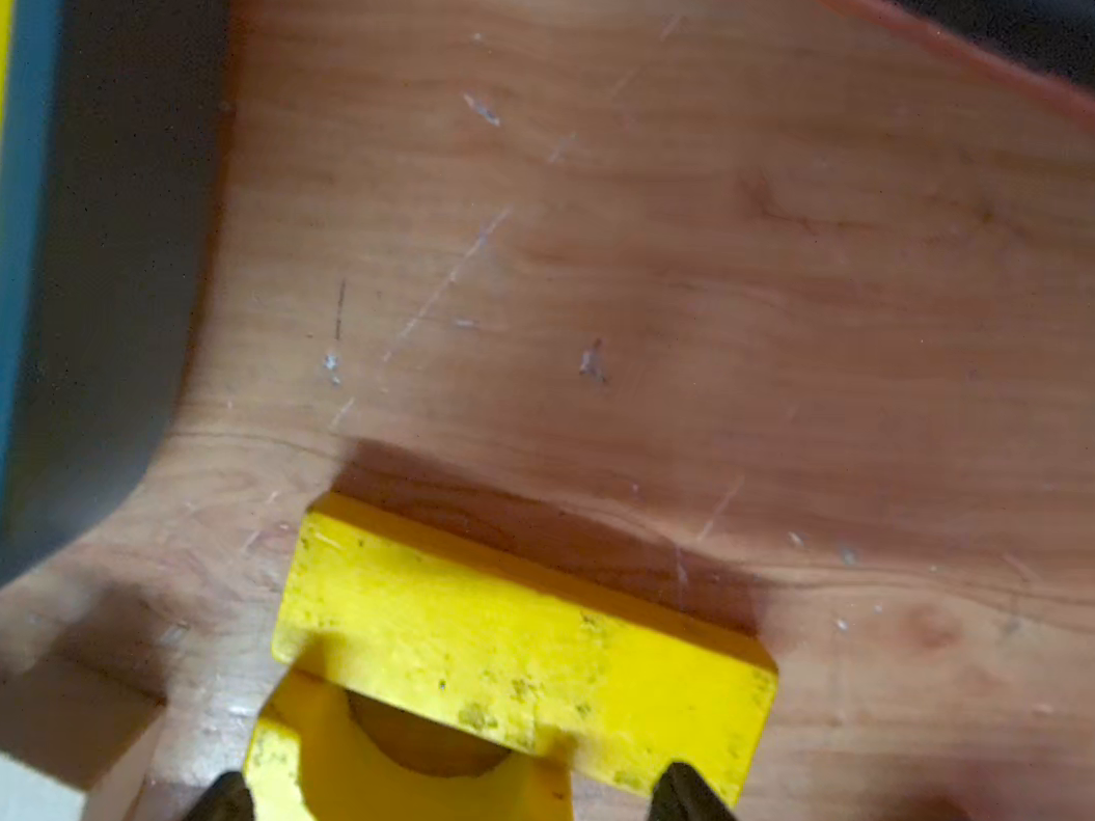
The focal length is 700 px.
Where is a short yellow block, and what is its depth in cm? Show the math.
Pixel: (448, 628)
Opposite edges: (288, 576), (758, 737)
Span in pixels = sqrt((758 - 288)^2 + (737 - 576)^2) = 497 px
Actual span: about 9.0 cm
Depth = focal length * actual span / span in pixels = 700 * 9.0 / 497 = 12.7 cm
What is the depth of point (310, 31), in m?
0.137
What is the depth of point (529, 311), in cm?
13.7
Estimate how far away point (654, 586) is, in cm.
13.8
